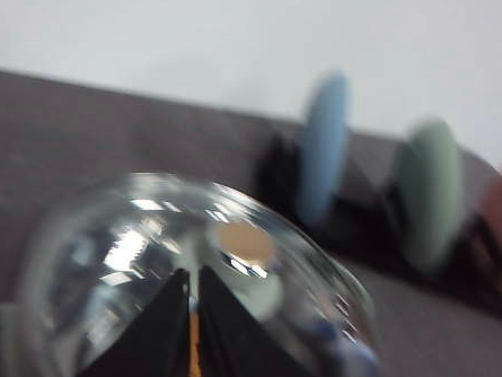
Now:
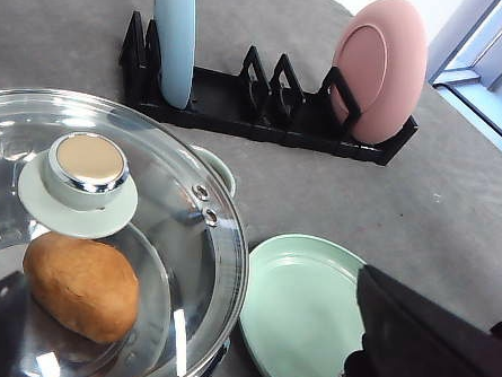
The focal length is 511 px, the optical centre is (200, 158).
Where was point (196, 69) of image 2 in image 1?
[333, 196]
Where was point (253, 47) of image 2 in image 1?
[397, 186]
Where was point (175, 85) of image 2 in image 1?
[312, 206]
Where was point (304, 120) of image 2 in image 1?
[442, 263]
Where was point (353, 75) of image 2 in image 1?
out of view
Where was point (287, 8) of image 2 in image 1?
hidden
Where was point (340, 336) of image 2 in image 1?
out of view
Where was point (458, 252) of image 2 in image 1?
out of view
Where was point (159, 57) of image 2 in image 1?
[301, 177]
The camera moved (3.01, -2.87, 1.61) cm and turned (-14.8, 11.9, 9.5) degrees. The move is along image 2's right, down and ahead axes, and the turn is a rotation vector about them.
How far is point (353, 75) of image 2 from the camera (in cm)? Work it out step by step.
Match in image 1: out of view, so can't triangulate
Depth ≈ 72.1 cm
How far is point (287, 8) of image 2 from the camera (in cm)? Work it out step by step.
Match in image 1: hidden, so can't triangulate
Depth ≈ 105.7 cm
